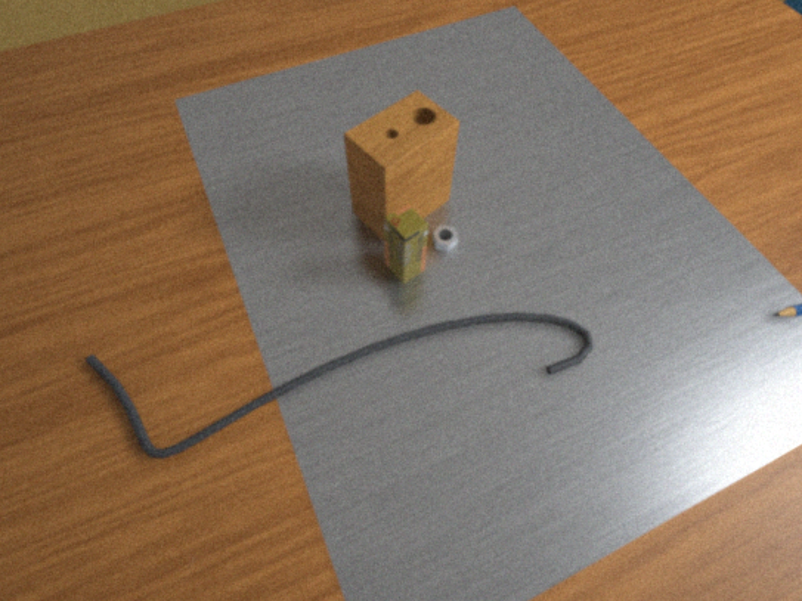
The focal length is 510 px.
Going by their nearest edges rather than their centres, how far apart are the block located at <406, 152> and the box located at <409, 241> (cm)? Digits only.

1.3

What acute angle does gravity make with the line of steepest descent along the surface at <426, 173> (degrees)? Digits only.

0

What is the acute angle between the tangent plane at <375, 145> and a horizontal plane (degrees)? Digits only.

0

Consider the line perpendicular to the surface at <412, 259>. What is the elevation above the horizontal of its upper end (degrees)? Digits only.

0

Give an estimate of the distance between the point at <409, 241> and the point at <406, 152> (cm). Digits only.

5.4

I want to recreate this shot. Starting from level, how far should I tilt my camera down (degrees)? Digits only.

61

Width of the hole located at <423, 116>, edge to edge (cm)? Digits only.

1.6

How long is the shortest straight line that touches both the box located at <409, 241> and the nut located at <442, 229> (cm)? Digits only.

1.8

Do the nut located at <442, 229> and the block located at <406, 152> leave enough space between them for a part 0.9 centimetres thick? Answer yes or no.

yes

